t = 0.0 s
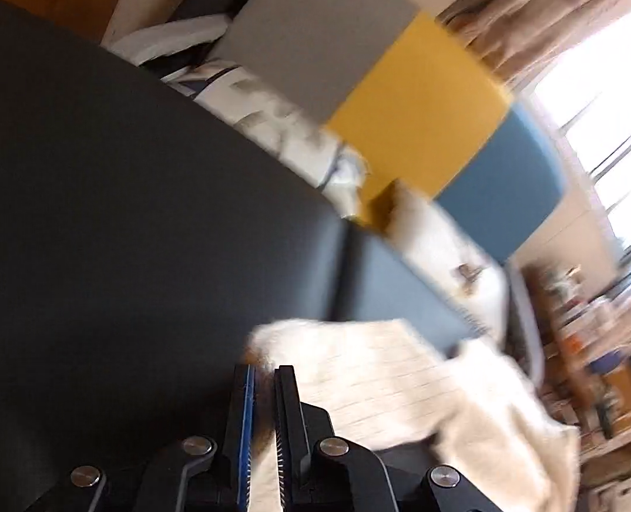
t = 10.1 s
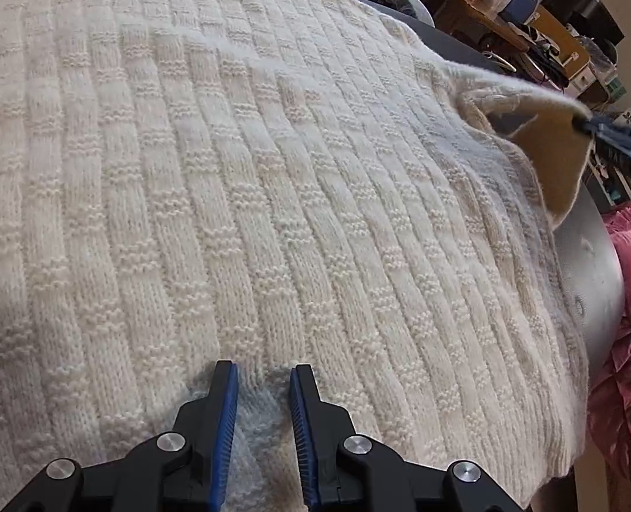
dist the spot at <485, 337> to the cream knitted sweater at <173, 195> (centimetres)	19.6
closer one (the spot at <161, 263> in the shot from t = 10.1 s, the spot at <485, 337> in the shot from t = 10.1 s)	spot at <161, 263> in the shot from t = 10.1 s
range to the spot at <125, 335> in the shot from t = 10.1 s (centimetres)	11.5
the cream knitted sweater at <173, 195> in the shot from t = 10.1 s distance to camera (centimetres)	14.3
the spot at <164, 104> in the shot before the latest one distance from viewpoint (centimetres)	41.4
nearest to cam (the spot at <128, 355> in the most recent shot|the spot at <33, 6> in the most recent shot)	spot at <128, 355> in the most recent shot
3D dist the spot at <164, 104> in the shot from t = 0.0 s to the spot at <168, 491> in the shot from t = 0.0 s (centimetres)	46.3
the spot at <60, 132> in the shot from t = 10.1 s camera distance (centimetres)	12.4
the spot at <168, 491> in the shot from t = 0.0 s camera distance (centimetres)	5.8
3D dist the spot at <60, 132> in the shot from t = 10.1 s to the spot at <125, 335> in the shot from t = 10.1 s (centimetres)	9.6
